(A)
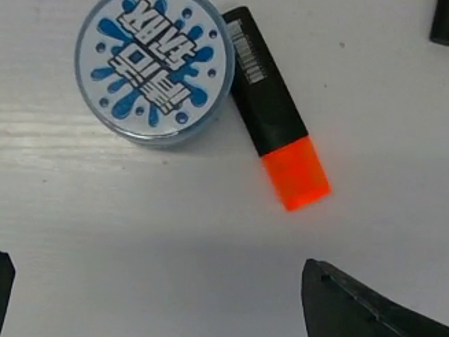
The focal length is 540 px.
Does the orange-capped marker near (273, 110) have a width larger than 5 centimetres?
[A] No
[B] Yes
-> A
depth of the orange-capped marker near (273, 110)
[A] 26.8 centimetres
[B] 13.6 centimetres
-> A
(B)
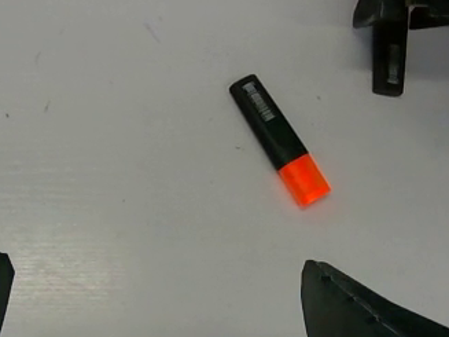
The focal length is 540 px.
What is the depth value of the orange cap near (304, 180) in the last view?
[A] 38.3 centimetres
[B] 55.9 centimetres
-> A
